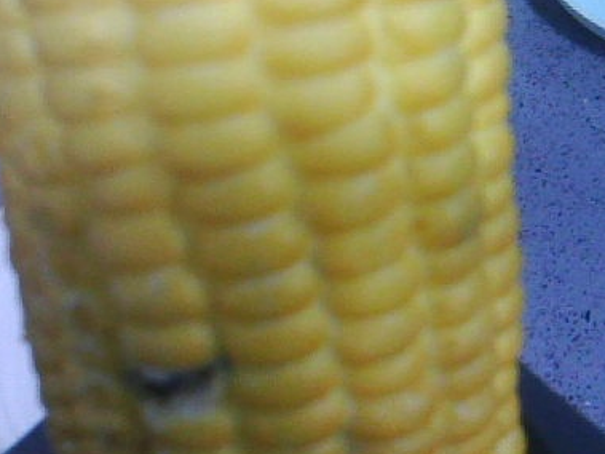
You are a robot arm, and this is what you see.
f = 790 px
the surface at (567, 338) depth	307 mm
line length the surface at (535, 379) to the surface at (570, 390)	219 mm
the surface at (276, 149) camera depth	61 mm
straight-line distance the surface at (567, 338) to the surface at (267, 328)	265 mm
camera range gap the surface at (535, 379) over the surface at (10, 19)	34 mm
